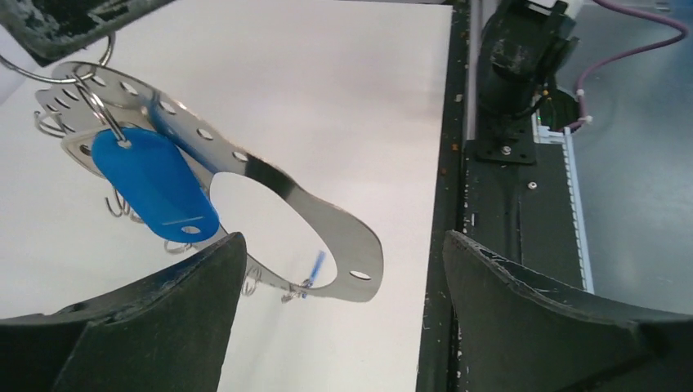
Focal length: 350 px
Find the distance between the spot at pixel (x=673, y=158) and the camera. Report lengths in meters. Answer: Estimated at 0.419 metres.
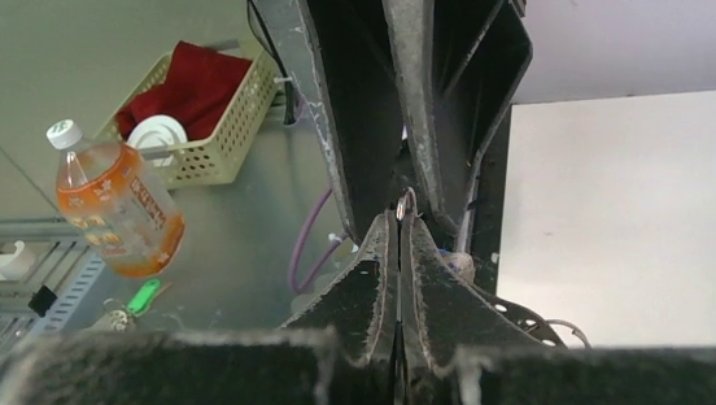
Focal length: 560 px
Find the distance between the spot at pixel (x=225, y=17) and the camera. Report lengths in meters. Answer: Estimated at 0.954 metres.
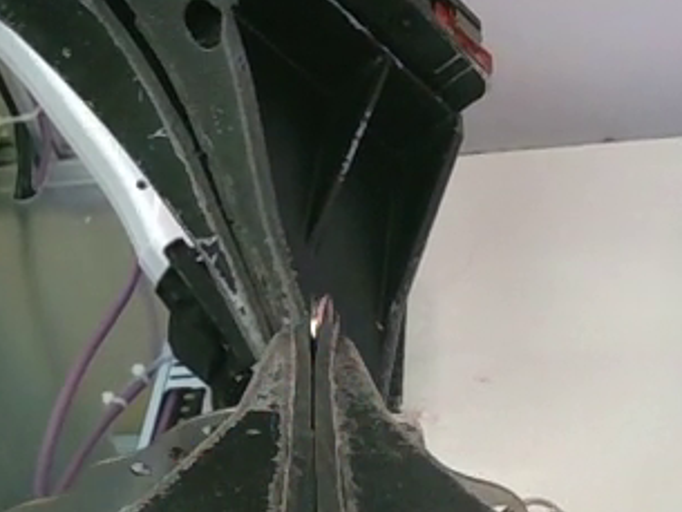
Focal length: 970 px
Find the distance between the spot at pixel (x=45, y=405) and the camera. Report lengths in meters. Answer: Estimated at 0.642 metres.
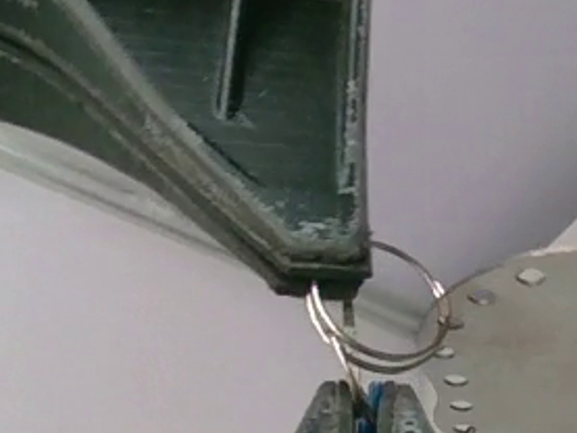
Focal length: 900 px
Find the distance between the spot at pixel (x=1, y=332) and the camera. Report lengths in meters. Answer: Estimated at 0.854 metres.
